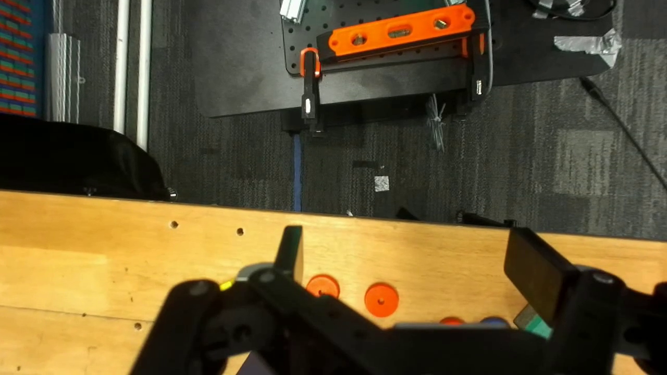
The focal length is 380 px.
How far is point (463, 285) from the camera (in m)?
0.420
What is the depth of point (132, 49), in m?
1.353
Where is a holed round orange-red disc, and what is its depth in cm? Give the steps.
Location: (381, 298)
Opposite edges: (365, 300), (398, 300)
Size in the image = 398 - 365 = 33 px
Real size ≈ 3.7 cm
Distance from the camera = focal length × real size / size in the image = 380 × 3.7 / 33 = 42.6 cm
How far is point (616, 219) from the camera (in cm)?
123.3
